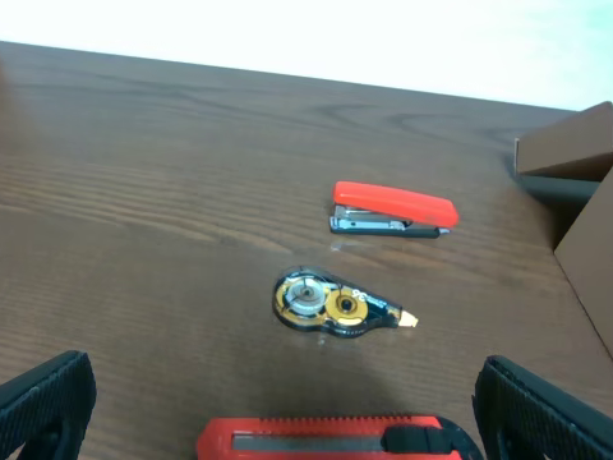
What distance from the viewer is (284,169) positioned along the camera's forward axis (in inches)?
16.26

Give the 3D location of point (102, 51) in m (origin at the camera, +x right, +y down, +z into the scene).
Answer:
(-0.301, -0.263, 0.593)

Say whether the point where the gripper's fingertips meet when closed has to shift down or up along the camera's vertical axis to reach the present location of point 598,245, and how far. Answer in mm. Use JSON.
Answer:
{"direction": "up", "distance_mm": 23}

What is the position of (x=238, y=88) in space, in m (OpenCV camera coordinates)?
(-0.091, -0.187, 0.544)

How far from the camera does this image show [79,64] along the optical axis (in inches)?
22.16

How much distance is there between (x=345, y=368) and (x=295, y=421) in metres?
0.05

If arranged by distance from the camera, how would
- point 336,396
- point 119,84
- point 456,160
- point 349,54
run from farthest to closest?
point 349,54 > point 119,84 > point 456,160 > point 336,396

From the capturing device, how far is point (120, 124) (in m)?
0.45

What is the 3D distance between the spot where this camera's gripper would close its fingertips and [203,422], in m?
0.16

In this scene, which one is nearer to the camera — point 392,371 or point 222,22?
point 392,371

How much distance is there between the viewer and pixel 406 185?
1.348 ft

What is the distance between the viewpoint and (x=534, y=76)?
1.835 ft

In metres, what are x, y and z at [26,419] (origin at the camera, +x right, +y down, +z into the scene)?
(-0.050, 0.034, 0.071)

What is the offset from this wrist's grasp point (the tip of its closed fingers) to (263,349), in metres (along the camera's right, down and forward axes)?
(-0.021, 0.042, 0.168)

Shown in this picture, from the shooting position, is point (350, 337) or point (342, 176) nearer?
point (350, 337)

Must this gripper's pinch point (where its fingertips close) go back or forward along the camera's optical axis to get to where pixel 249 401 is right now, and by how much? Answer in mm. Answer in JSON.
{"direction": "forward", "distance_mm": 141}

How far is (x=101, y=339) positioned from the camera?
255 millimetres

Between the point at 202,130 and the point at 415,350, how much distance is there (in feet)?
1.05

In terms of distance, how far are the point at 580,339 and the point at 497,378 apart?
25.5 centimetres

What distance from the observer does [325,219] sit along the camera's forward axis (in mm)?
363

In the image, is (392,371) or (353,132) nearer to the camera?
(392,371)

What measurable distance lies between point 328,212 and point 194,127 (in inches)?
7.83

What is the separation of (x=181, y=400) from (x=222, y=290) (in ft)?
0.27

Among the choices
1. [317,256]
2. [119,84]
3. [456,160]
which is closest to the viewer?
[317,256]

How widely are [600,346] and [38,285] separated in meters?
0.39

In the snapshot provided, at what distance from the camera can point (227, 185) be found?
1.263 feet

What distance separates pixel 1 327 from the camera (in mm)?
253
